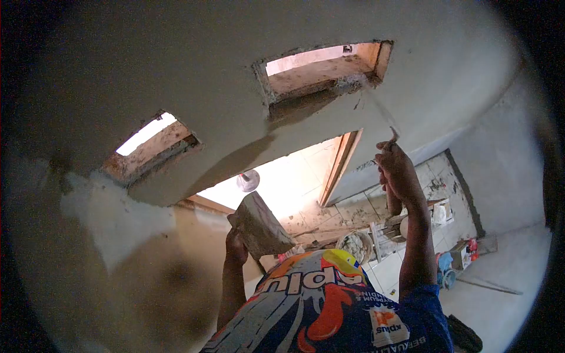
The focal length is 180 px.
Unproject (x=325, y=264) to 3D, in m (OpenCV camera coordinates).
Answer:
(0.097, 0.169, 0.358)

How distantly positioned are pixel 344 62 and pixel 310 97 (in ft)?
0.532

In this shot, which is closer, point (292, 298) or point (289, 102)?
point (292, 298)

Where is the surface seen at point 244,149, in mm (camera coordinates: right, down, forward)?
(-101, -104, 493)

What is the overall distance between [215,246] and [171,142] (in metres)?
0.634

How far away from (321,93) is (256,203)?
38.0 cm

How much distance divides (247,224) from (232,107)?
338 mm

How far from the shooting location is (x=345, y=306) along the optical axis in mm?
201

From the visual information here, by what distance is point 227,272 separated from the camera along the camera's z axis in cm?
44.9

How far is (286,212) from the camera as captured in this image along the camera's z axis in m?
2.429

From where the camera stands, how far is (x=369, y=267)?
1898 mm

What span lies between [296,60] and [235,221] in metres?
1.763

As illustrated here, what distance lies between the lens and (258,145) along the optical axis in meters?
0.500

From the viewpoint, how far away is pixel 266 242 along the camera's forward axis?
1.702ft

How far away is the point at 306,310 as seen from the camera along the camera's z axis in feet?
0.709

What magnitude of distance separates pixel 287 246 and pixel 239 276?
6.82 inches

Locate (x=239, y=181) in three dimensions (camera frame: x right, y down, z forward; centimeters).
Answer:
(-57.0, -7.5, 247.7)

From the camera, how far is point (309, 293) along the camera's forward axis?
260mm

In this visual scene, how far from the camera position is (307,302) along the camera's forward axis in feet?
0.773
